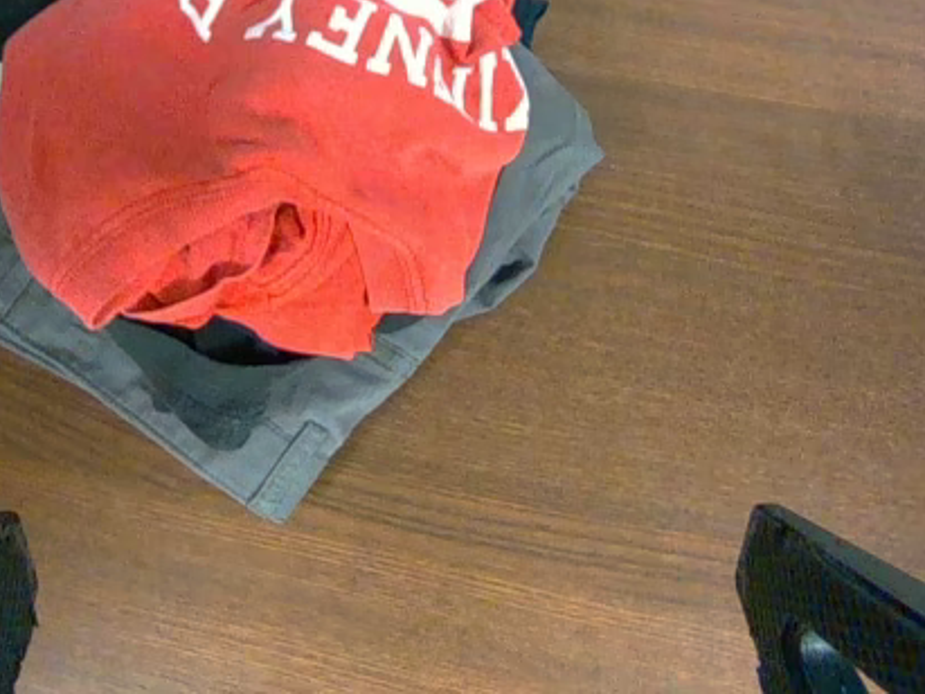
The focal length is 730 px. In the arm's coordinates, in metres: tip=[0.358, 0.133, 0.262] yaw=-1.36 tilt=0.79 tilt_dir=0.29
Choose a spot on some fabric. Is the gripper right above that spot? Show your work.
Fabric: at (257, 424)
Spot straight below the gripper: (431, 543)
Offset right in the picture ≈ -0.078 m
Offset up in the picture ≈ 0.050 m
Picture right, in the arm's axes = (cos(yaw), sin(yaw)) = (cos(-1.36), sin(-1.36)) = (0.209, -0.978)
Picture up, in the arm's axes = (-sin(yaw), cos(yaw)) = (0.978, 0.209)
Move = offset right × picture right + offset up × picture up = -0.078 × (0.209, -0.978) + 0.050 × (0.978, 0.209) = (0.033, 0.087) m
Target = tip + move = (0.358, 0.133) + (0.033, 0.087) = (0.391, 0.220) m
Length of the move = √(0.033² + 0.087²) = 0.093 m
Lined up (within 0.02 m)? 0.093 ≥ 0.02, so no
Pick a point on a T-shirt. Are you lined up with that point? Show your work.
T-shirt: at (262, 118)
Spot straight below the gripper: (431, 543)
Offset right in the picture ≈ -0.059 m
Offset up in the picture ≈ 0.150 m
Picture right, in the arm's axes = (cos(yaw), sin(yaw)) = (cos(-1.36), sin(-1.36)) = (0.209, -0.978)
Picture up, in the arm's axes = (-sin(yaw), cos(yaw)) = (0.978, 0.209)
Move = offset right × picture right + offset up × picture up = -0.059 × (0.209, -0.978) + 0.150 × (0.978, 0.209) = (0.134, 0.089) m
Target = tip + move = (0.358, 0.133) + (0.134, 0.089) = (0.492, 0.222) m
Length of the move = √(0.134² + 0.089²) = 0.161 m
Lined up (within 0.02 m)? 0.161 ≥ 0.02, so no
